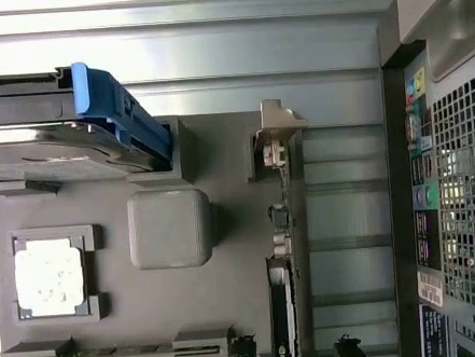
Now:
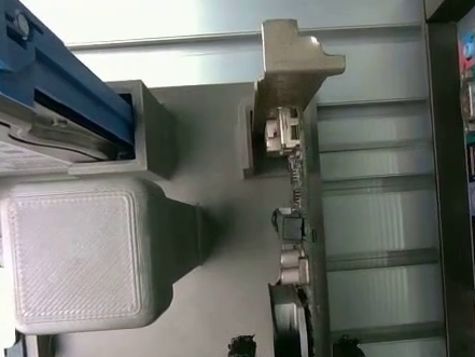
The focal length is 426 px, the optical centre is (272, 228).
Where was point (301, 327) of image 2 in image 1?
[286, 282]
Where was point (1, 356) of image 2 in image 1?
[72, 311]
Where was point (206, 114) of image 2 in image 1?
[220, 135]
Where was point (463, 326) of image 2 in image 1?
[409, 291]
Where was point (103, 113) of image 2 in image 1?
[156, 142]
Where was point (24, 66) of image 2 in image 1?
[130, 126]
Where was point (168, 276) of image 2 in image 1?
[210, 241]
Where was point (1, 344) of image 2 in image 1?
[73, 303]
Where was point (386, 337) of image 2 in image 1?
[353, 300]
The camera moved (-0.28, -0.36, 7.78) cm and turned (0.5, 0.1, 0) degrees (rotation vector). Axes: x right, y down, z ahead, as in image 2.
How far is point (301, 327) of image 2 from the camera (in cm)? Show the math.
Match in image 1: (286, 282)
Lens distortion: small
Corrected for the turn = (286, 282) rotated by (-0.5, -0.1, 0) degrees = (285, 286)
Parallax in y = 286 − 327 = -41 px
Pixels from centre = 286 − 228 = 58 px
Depth = (focal length × move down − pixels from centre × move ahead) ÷ parallax = (426 × (-0.36) − 58 × 7.78) ÷ (-41) = (-153.36 − 451.24) ÷ (-41) = -604.6 ÷ (-41) = 14.7 cm
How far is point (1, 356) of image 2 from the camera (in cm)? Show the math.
Match in image 1: (72, 311)
Lens distortion: small
Corrected for the turn = (72, 311) rotated by (-0.5, -0.1, 0) degrees = (71, 315)
Parallax in x = 71 − 1 = 70 px
Pixels from centre = 71 − 272 = -201 px
Depth = (focal length × move right − pixels from centre × move ahead) ÷ parallax = (426 × (-0.28) − (-201) × 7.78) ÷ 70 = (-119.28 − (-1563.78)) ÷ 70 = 1444.5 ÷ 70 = 20.6 cm
